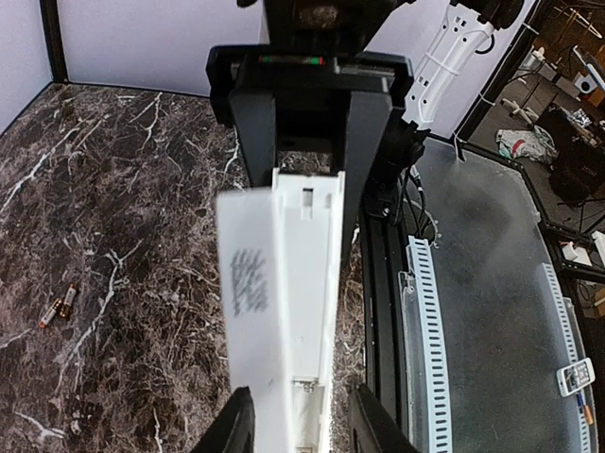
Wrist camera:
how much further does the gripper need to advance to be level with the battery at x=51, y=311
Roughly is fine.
about 177 mm

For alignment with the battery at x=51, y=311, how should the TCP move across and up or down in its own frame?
299 mm to the left and 132 mm down

